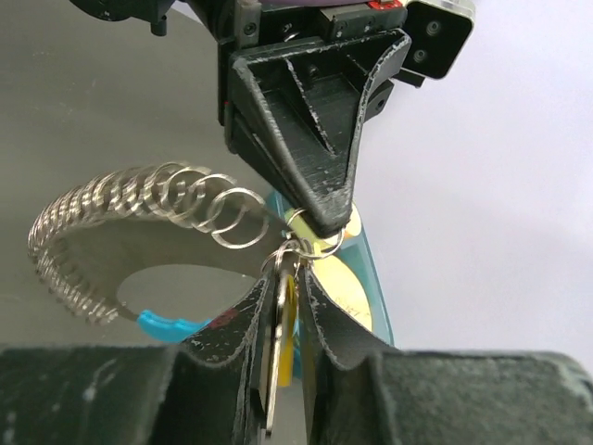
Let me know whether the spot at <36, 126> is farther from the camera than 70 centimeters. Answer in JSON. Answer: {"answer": false}
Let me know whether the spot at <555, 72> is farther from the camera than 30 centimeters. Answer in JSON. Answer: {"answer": true}
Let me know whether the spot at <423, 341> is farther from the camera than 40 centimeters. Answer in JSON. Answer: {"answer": true}
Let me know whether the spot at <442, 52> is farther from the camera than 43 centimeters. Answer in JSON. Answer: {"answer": false}
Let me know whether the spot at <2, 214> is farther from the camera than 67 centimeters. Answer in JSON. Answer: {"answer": false}
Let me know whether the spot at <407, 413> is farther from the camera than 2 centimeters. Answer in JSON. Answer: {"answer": true}
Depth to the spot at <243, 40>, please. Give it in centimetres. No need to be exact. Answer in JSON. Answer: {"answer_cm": 16}
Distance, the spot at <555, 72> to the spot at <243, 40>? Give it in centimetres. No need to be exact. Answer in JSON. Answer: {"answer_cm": 65}
